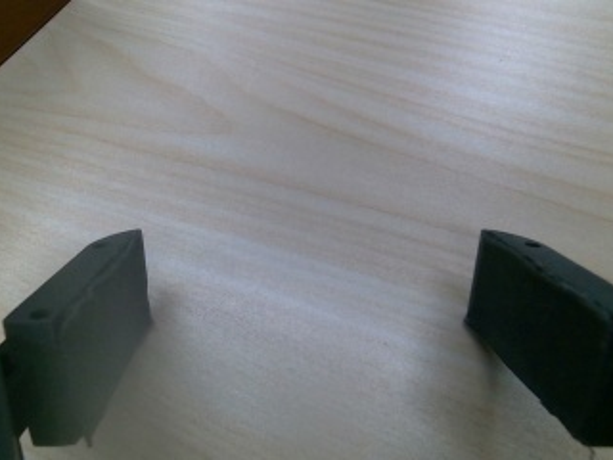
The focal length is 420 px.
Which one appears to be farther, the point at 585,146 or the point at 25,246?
the point at 585,146

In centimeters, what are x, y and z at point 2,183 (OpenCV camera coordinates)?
(-8.9, -1.4, 11.5)

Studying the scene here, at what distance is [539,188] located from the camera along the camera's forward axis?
0.126 metres

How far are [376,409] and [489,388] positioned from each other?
2.7cm

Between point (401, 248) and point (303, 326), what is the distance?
1.34 inches

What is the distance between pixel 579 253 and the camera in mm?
116

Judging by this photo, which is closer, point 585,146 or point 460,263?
point 460,263

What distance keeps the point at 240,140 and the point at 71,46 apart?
0.250ft

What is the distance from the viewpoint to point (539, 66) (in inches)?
5.94

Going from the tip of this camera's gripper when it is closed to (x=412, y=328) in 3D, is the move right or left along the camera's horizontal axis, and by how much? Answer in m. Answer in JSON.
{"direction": "right", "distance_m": 0.026}

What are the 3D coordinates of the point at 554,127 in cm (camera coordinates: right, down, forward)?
(7.8, -3.2, 13.7)

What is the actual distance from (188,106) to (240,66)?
0.025m

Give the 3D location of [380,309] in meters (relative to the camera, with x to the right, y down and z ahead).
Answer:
(0.018, 0.020, 0.105)

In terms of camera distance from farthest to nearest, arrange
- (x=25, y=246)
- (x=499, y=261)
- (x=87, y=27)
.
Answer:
1. (x=87, y=27)
2. (x=25, y=246)
3. (x=499, y=261)

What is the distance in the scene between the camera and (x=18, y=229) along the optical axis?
10.8 centimetres

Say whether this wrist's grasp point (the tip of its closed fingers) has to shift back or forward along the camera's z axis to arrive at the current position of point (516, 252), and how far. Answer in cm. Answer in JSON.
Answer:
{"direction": "back", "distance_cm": 3.2}

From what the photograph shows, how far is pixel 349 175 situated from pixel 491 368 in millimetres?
62

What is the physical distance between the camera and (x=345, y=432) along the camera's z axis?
0.092 meters

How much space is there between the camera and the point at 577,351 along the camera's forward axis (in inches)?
2.62

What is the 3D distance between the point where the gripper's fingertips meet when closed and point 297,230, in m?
0.007

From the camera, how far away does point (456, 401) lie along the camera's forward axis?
0.316 feet

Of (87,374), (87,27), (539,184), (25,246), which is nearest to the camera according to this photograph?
(87,374)

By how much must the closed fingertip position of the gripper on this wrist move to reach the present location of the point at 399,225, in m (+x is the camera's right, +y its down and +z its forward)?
(0.026, -0.008, 0.004)

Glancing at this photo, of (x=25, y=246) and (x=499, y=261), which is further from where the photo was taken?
(x=25, y=246)

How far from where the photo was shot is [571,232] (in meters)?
0.119

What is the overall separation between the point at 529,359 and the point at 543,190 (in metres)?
0.066

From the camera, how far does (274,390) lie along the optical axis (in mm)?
94
